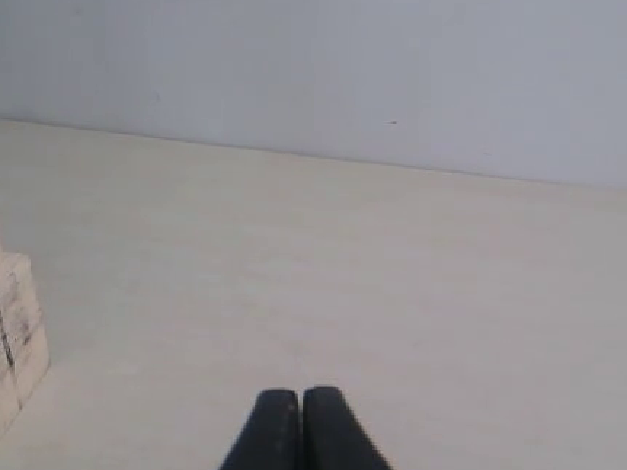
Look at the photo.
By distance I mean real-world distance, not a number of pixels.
The estimated distance from the spot at 339,22 to the spot at 144,409 is 398 millimeters.
The spot at 77,365 is at a depth of 427 millimeters.
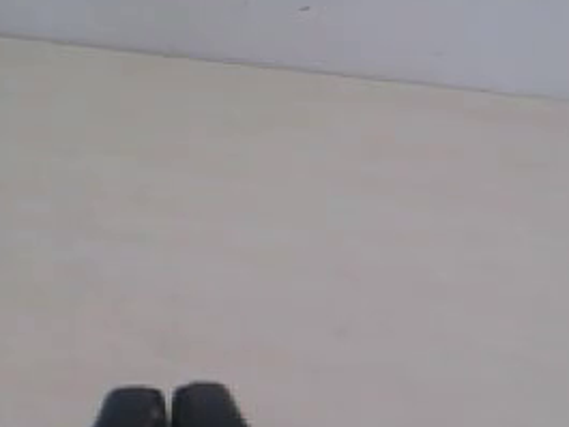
The estimated distance from the spot at 318,389 to the spot at 402,367 is 39 millimeters.
The spot at 512,74 is at a depth of 684 millimeters.
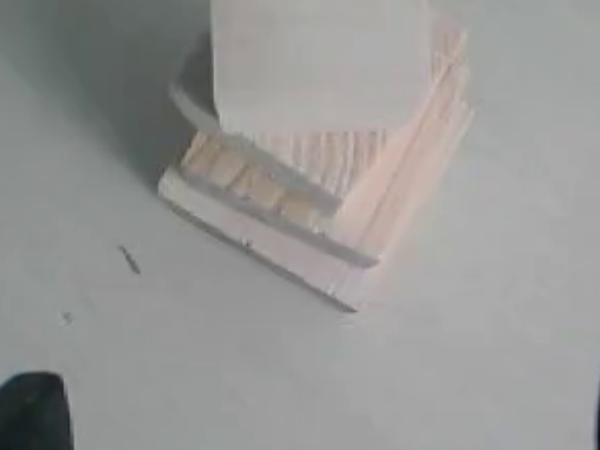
The estimated distance from the spot at 331,185 to the spot at 422,261 is 192 millimeters.
The spot at 321,21 is at a depth of 188 millimeters.
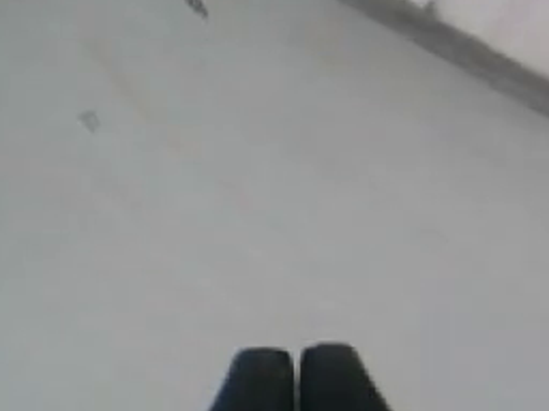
The estimated distance from the spot at 146,138 to the spot at 269,240 is 33 millimeters.
The spot at 301,140 is at a depth of 206 millimeters.
